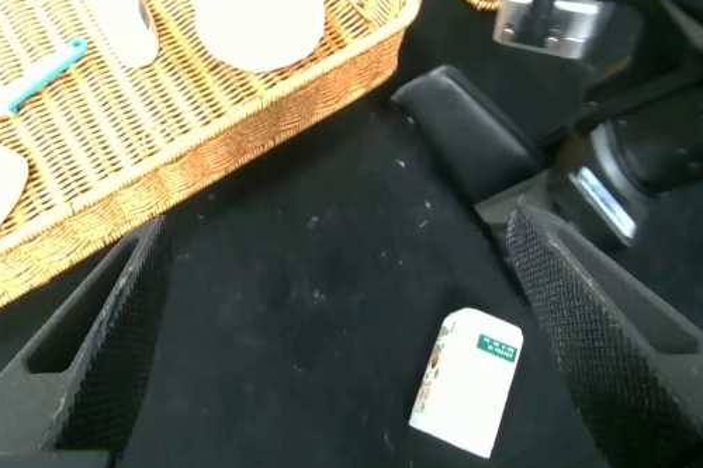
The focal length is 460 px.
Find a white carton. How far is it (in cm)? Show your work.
Location: (460, 402)
Endpoints: (448, 442), (490, 315)
Apparent size = √((490 - 448)² + (442 - 315)²) = 134 px
Physical size ≈ 7.9 cm
Depth = focal length × physical size / apparent size = 460 × 7.9 / 134 = 27.1 cm
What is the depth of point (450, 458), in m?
0.291
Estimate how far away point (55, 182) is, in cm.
33.2
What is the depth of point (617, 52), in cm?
38.2
